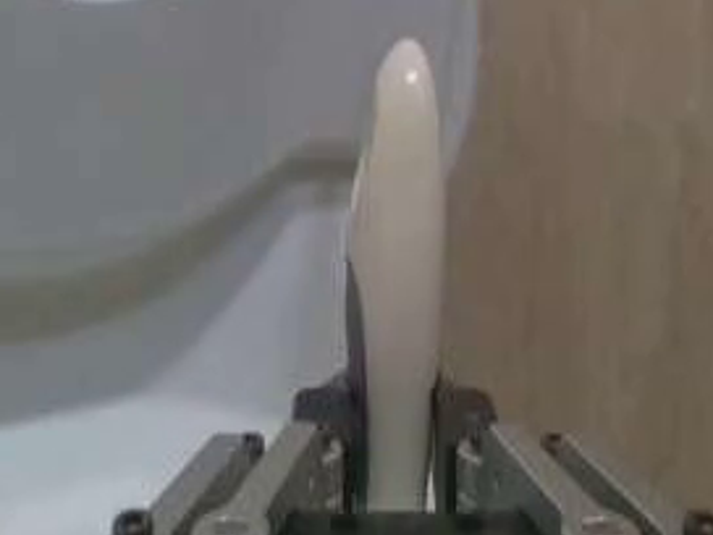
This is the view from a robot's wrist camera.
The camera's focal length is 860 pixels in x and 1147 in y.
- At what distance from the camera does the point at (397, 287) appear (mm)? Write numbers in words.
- One hundred seventy-six millimetres.
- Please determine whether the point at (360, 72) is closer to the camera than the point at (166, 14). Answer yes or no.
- No.
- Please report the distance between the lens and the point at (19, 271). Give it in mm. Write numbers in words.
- Two hundred eighty-three millimetres.
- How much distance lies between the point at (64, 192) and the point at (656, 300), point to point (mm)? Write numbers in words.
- Four hundred seventy-two millimetres.
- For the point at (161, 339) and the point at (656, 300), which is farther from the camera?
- The point at (656, 300).
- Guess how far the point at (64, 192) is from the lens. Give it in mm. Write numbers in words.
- Two hundred seventy-seven millimetres.
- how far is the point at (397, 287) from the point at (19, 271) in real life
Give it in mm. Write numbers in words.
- One hundred sixty-one millimetres.
